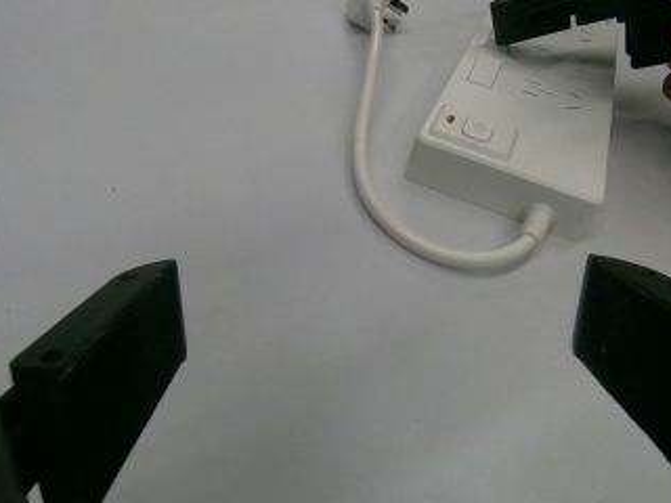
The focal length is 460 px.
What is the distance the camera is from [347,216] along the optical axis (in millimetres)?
206

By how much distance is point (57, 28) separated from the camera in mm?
280

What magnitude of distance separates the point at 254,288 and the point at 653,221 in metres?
0.199

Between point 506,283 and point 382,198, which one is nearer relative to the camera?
point 506,283

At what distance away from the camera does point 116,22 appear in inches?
11.51

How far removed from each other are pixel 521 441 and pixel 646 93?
0.900ft

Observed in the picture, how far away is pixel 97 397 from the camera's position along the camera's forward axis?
2.70 inches

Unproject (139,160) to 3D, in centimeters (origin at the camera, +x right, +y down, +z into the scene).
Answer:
(-9.3, -4.3, 21.5)

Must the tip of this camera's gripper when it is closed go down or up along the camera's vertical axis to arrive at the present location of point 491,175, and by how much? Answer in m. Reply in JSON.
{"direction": "up", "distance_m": 0.042}

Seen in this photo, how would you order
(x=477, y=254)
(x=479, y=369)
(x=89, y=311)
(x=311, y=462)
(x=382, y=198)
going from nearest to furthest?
(x=89, y=311), (x=311, y=462), (x=479, y=369), (x=477, y=254), (x=382, y=198)

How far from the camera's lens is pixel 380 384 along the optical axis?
159mm

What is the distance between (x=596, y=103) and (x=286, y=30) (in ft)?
0.651

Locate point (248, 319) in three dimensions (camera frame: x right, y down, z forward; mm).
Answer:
(-32, 25, 169)

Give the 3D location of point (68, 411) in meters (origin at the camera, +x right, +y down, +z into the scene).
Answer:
(-0.037, 0.022, 0.062)

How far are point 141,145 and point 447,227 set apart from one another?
15.2 cm

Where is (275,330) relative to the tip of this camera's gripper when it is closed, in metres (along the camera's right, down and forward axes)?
(-0.031, 0.021, 0.054)

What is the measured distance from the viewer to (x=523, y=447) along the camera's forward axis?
5.93 inches

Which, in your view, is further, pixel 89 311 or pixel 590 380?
pixel 590 380

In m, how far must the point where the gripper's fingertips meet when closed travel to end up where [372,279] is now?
0.073

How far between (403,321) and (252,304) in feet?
0.191

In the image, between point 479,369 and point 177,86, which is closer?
point 479,369

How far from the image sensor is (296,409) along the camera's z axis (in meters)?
0.150

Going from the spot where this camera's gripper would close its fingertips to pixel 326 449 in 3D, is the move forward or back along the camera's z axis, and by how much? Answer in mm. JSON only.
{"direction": "forward", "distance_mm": 30}

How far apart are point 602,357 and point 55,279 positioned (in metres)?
0.178

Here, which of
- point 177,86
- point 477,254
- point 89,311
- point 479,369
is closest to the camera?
point 89,311

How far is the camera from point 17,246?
17.7 cm

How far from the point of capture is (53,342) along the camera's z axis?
2.62 inches
